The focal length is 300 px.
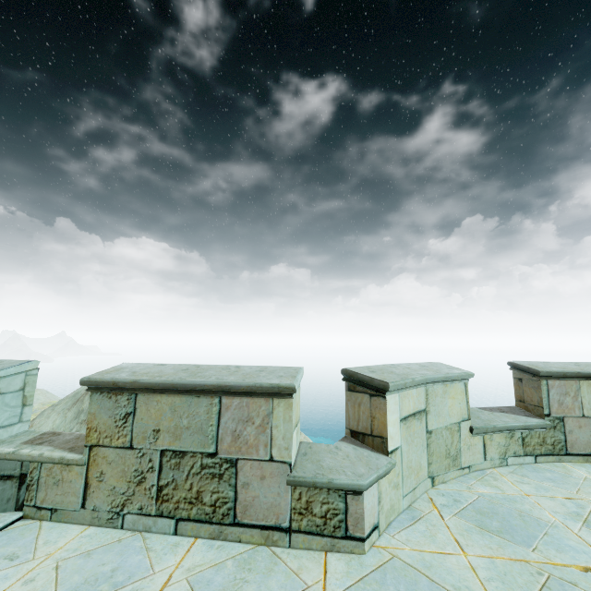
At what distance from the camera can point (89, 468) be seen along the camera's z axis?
3.10 metres

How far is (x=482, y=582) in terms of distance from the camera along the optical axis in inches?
92.4

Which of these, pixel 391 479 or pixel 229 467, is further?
pixel 391 479

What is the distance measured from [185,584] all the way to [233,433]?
1.11 meters

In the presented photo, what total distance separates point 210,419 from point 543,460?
17.4 ft

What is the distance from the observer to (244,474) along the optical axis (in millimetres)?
2861

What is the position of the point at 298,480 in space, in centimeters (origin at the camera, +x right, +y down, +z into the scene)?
(3, 171, 273)

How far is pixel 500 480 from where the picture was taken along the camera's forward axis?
4082mm

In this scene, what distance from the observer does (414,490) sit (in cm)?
355

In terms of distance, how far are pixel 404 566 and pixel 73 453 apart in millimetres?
3437

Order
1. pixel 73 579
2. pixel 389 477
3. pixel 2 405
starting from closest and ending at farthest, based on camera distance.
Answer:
pixel 73 579 → pixel 389 477 → pixel 2 405

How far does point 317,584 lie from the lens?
2305 mm

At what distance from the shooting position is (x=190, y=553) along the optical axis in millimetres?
2631

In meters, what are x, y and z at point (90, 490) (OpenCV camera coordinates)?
(-2.12, 2.02, 3.06)

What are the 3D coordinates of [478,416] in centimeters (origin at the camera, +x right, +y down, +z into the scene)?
(301, 198, 486)

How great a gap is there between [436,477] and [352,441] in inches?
59.0

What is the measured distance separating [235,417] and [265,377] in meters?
0.48

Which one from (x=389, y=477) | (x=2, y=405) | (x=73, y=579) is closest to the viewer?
(x=73, y=579)

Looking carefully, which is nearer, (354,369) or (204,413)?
(204,413)

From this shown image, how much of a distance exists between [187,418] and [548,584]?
3326mm

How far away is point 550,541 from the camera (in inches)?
112

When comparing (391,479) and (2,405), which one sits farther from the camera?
(2,405)

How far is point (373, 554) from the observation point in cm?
264
